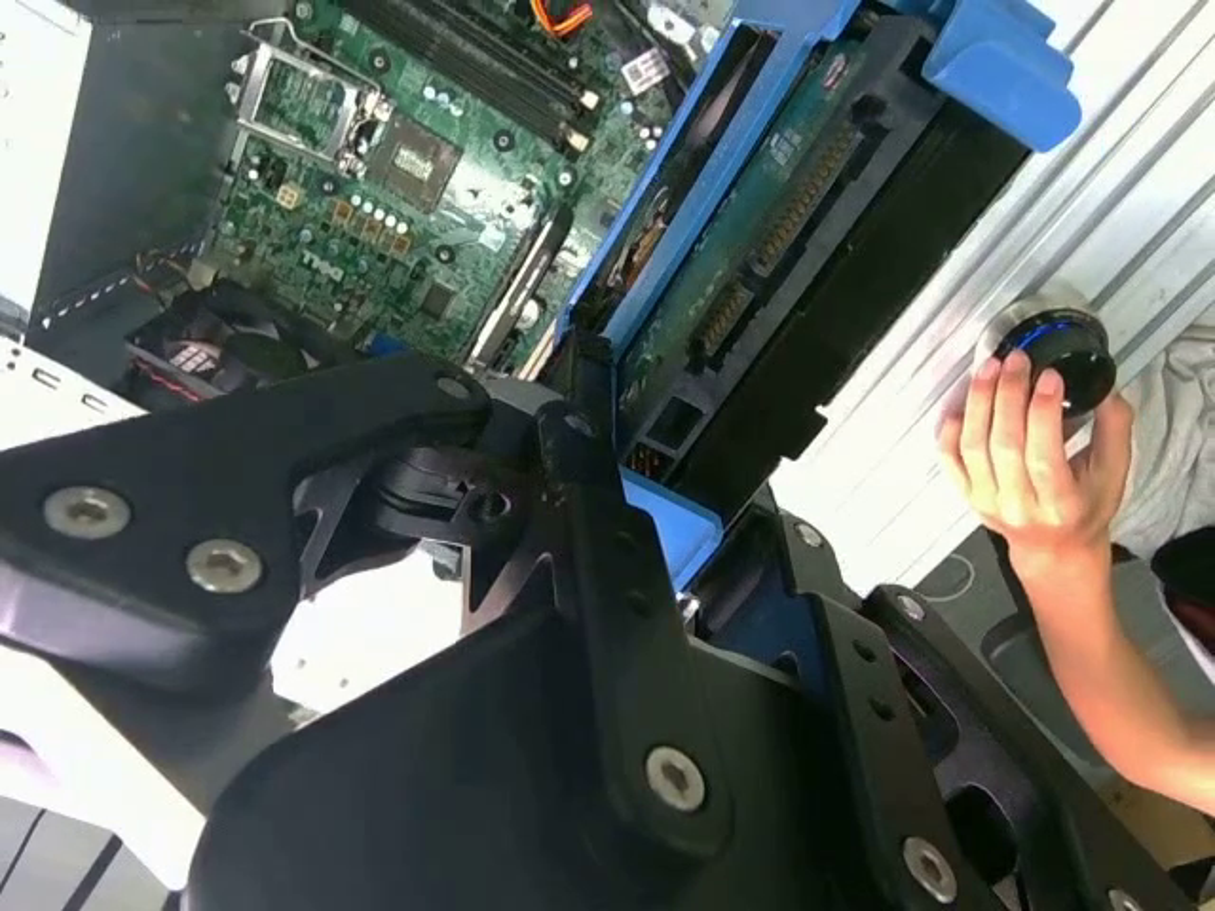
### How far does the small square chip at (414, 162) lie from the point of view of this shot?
41.7 centimeters.

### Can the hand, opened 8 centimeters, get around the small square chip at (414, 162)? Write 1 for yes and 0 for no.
1

